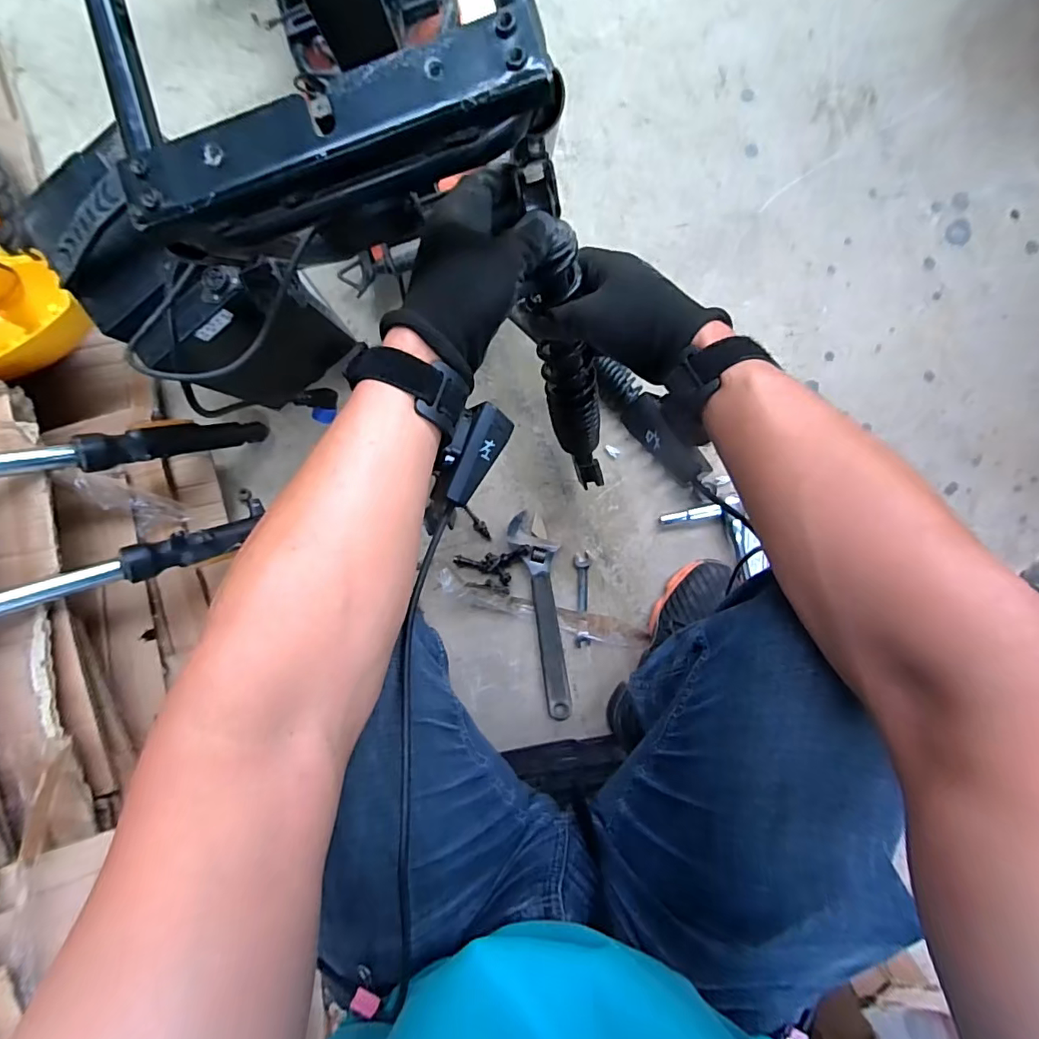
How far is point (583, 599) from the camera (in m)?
0.709
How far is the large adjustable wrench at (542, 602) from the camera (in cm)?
71.3
